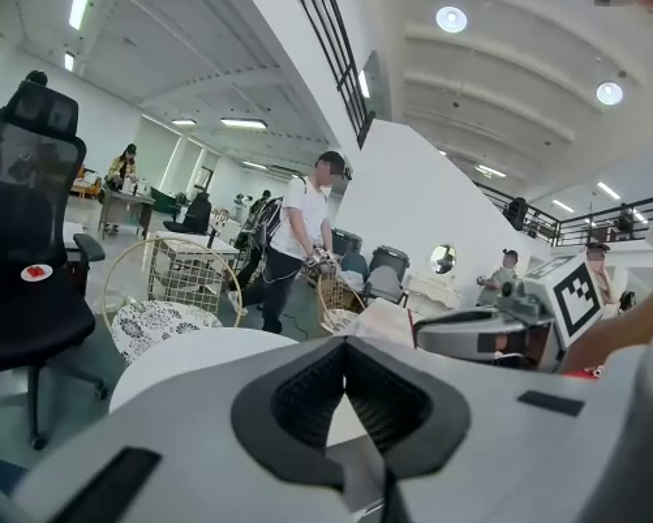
does the spot at [240, 98] sit closer to the lens than the spot at [482, 339] does
Answer yes or no.
Answer: No.
Let me know the depth of the spot at [326, 97].
Answer: 6.5 ft.
For my depth test, please say which of the spot at [512, 300] and the spot at [170, 213] is the farther object.
Answer: The spot at [170, 213].
I need the actual distance from the spot at [512, 300] to the spot at [353, 164], not the on-screen one.
Answer: 13.2 ft.
